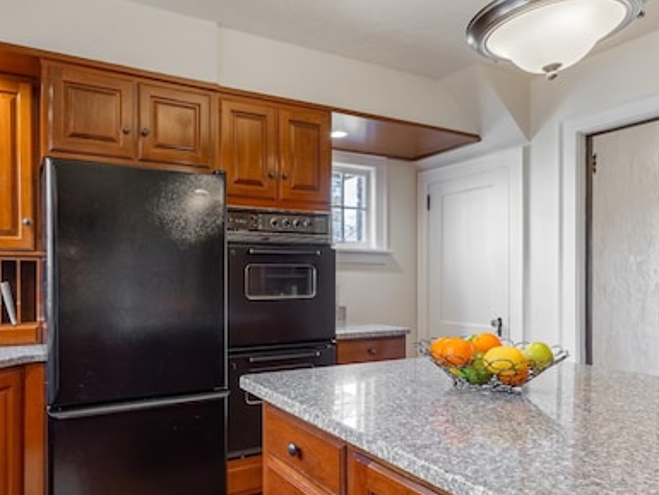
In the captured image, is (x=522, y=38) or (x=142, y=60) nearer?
(x=522, y=38)

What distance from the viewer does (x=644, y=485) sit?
2.70 feet

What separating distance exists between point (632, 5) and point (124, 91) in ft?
6.17

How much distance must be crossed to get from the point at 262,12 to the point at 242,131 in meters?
0.55

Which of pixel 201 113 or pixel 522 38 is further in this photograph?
pixel 201 113

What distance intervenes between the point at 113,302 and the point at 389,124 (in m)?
1.98

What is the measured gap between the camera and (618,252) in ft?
12.8

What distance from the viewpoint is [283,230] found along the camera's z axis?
2.67 m

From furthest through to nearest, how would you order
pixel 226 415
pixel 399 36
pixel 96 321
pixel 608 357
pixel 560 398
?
pixel 608 357, pixel 399 36, pixel 226 415, pixel 96 321, pixel 560 398

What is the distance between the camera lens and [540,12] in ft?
4.51

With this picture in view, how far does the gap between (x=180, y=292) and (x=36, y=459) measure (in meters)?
0.91

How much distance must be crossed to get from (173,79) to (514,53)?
1560mm

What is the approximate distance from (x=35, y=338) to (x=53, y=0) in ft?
4.87

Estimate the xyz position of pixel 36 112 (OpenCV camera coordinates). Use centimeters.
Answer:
(-136, -63, 225)

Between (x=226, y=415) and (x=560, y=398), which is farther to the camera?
(x=226, y=415)

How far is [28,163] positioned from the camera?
7.19 ft

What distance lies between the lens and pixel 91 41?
221 centimetres

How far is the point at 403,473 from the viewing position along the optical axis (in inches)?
38.8

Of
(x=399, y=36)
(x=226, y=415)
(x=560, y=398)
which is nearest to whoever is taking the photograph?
(x=560, y=398)

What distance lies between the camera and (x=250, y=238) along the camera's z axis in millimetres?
2540

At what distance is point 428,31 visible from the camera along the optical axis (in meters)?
2.80

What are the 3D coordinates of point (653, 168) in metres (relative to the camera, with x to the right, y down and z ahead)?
(2.25, -0.53, 4.09)

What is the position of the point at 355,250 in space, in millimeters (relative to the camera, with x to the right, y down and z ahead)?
(160, 35, 3732)
